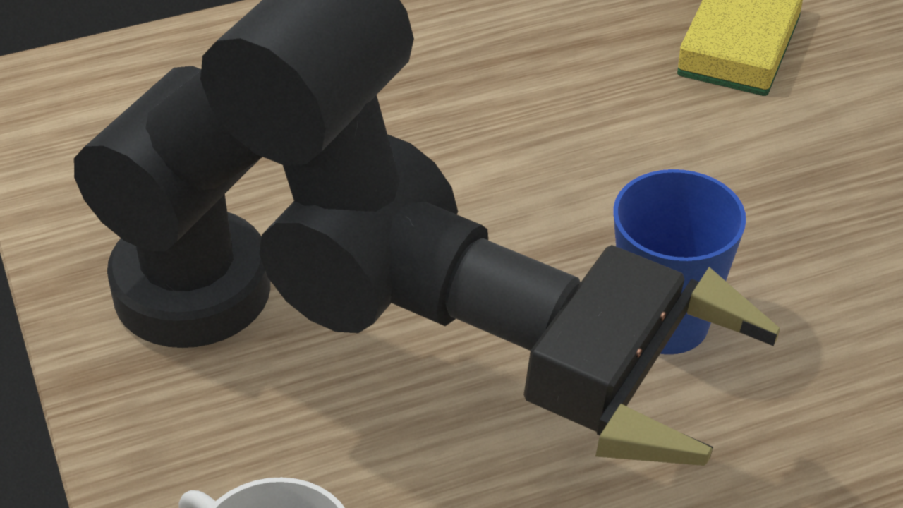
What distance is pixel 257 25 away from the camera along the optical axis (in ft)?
2.81

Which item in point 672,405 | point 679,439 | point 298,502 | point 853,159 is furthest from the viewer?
point 853,159

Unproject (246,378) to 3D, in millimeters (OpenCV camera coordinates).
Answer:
(-135, 82, 1070)

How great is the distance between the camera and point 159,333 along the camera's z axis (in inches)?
42.40

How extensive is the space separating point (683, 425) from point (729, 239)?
12.4 centimetres

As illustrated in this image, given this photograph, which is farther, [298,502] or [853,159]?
[853,159]

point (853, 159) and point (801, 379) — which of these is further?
point (853, 159)

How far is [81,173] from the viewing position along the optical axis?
3.336 ft

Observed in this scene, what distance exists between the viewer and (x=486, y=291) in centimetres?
91.2

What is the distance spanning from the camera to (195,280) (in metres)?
1.07

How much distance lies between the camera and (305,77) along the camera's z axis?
2.776 ft

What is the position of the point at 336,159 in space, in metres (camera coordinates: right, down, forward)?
(-0.064, -0.053, 0.901)

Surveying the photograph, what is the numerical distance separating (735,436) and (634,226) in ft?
0.50

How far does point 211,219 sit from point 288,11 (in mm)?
222

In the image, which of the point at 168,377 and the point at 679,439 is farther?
the point at 168,377

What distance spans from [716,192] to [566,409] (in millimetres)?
237

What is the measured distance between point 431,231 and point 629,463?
0.700 feet

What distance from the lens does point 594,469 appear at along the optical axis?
1016 mm

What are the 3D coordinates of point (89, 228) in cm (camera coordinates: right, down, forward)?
(-26.2, -1.9, 117.1)

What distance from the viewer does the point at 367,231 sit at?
91.6 centimetres

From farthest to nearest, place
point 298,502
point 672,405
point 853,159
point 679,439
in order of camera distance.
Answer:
point 853,159
point 672,405
point 298,502
point 679,439

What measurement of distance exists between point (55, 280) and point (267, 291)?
153 millimetres

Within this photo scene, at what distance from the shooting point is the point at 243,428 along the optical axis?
3.413 feet
